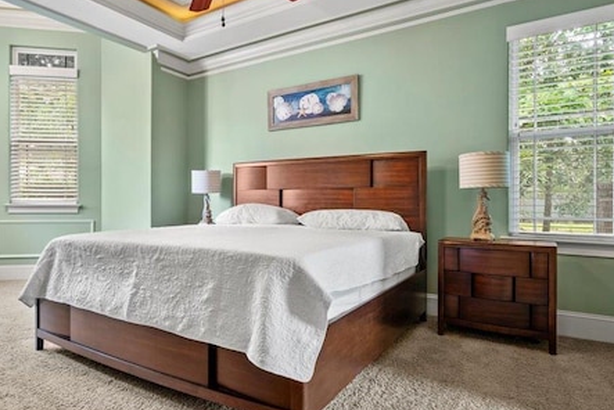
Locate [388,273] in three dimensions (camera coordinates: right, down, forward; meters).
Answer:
(0.49, 0.43, 2.47)

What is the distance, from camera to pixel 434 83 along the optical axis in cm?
357

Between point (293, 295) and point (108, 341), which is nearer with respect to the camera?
point (293, 295)

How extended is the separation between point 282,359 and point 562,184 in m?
2.70

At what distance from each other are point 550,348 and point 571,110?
174 cm

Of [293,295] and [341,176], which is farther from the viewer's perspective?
[341,176]

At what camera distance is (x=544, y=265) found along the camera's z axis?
8.88ft

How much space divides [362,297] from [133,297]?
1.21 m

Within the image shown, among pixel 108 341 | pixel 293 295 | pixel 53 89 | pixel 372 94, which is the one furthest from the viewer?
pixel 53 89

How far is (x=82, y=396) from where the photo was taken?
5.95 feet

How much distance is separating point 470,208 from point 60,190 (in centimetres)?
475

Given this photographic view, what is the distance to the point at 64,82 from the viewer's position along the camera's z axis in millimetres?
4687

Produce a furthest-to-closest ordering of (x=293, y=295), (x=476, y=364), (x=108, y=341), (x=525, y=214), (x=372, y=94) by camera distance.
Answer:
1. (x=372, y=94)
2. (x=525, y=214)
3. (x=476, y=364)
4. (x=108, y=341)
5. (x=293, y=295)

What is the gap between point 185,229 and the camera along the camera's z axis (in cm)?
303

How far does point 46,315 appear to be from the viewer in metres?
2.33

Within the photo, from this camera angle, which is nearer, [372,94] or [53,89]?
[372,94]

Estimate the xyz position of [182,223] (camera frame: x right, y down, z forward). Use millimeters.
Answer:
(-1625, 243, 4786)

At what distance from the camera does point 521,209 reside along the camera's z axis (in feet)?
10.7

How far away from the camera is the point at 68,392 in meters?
1.84

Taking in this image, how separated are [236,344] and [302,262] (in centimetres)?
45

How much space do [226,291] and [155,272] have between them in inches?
18.1

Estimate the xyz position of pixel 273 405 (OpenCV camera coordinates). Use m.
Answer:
(-0.15, 0.83, 1.57)

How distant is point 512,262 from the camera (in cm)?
279
